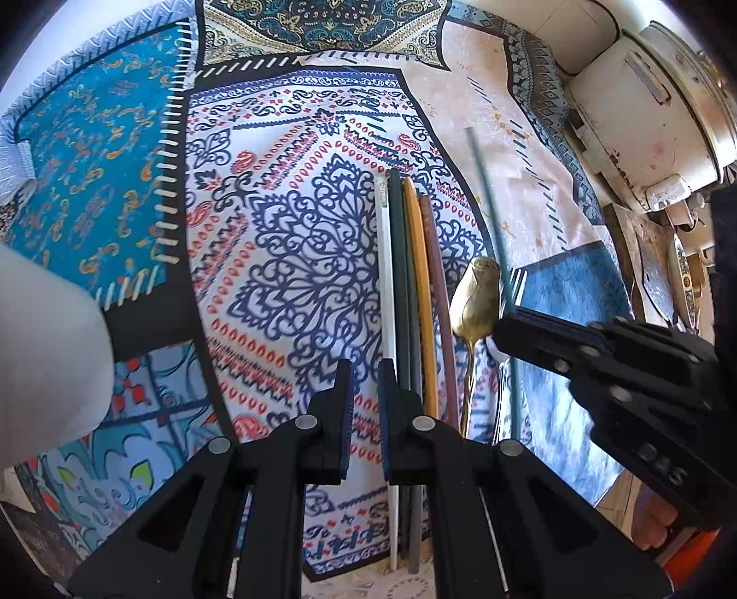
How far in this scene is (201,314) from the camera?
0.384 ft

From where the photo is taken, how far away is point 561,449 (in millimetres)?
165

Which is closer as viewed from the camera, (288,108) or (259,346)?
(259,346)

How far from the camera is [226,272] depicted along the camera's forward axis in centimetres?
12.5

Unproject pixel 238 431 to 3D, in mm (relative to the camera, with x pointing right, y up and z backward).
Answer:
(-61, -63, -111)

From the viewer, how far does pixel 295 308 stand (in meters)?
0.131

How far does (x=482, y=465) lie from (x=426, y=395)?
75mm

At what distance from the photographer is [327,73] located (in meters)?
0.168

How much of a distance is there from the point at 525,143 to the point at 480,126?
5.4 centimetres

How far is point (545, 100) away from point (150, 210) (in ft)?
1.376

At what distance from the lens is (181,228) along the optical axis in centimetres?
12.0

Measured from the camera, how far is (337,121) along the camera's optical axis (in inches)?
6.23

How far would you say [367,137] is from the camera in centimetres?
16.6

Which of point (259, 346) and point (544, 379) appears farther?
point (544, 379)

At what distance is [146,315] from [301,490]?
112 millimetres

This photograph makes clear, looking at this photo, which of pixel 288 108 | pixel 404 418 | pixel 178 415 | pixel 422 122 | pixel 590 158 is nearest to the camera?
pixel 404 418

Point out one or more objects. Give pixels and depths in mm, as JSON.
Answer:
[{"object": "patterned cloth", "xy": [286, 240], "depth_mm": 137}, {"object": "gold spoon", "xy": [476, 295], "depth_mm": 152}]

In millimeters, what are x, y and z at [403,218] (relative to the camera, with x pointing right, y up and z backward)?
(19, 45, -156)
